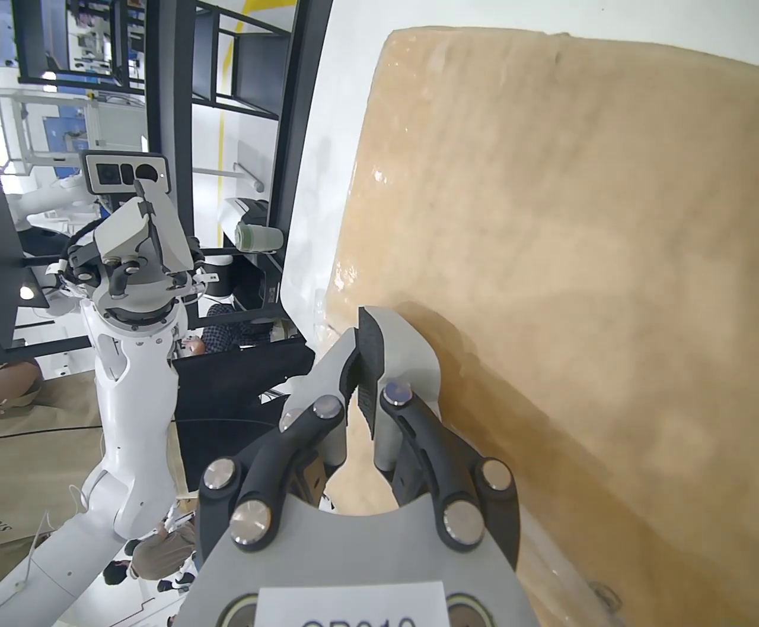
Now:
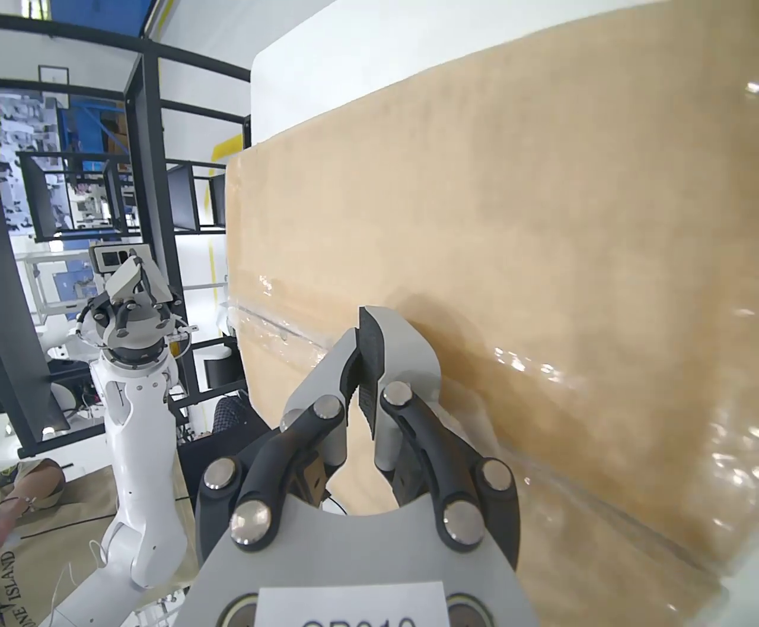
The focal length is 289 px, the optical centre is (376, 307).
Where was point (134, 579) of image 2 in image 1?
[117, 531]
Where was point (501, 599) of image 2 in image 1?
on the gripper
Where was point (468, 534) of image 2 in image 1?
on the gripper
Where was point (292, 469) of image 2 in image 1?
on the gripper
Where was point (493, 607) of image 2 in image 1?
on the gripper
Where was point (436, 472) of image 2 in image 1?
on the gripper
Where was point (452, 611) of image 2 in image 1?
on the gripper
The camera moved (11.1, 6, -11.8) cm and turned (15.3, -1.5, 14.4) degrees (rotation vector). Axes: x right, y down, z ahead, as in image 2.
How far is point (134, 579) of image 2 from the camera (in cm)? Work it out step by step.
Same point in image 1: (117, 531)
Lens distortion: too large to triangulate
Depth ≈ 38.1 cm
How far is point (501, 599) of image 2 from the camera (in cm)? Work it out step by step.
Same point in image 1: it moves with the camera, so can't triangulate
Depth ≈ 4.5 cm
